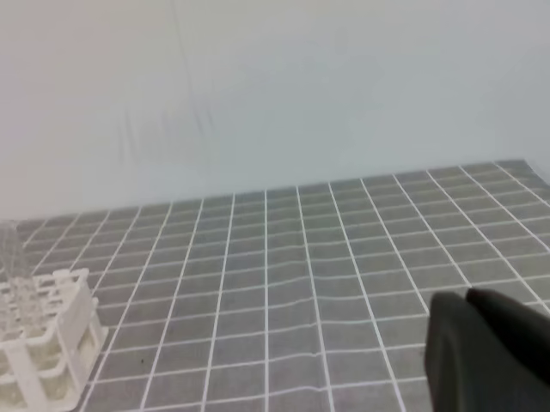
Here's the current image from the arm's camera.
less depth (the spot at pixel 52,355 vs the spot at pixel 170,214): The spot at pixel 52,355
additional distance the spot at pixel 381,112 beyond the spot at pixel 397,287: 9.8 inches
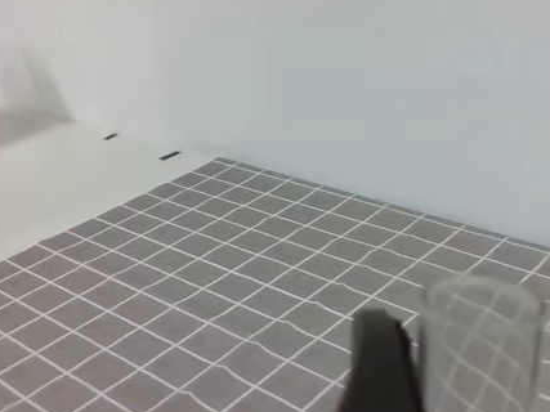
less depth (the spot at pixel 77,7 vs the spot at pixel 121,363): The spot at pixel 121,363
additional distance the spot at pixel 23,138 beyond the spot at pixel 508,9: 18.8 inches
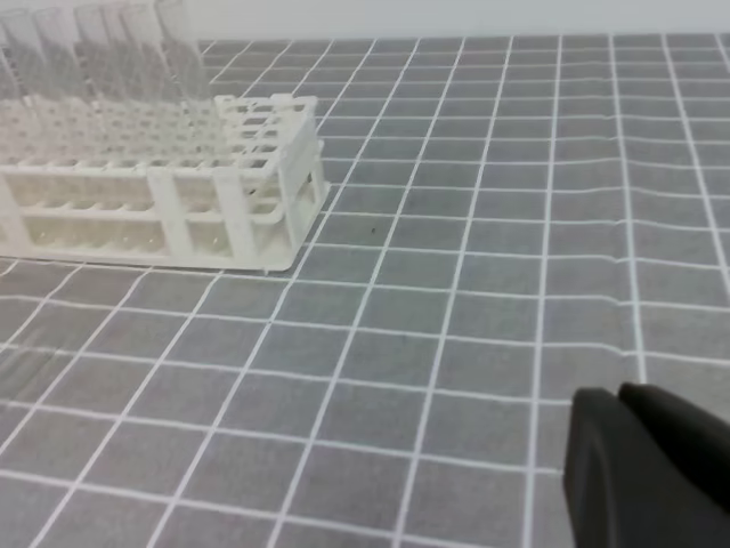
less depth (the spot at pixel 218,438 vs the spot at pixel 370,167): The spot at pixel 218,438
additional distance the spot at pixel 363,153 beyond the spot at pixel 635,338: 7.5 inches
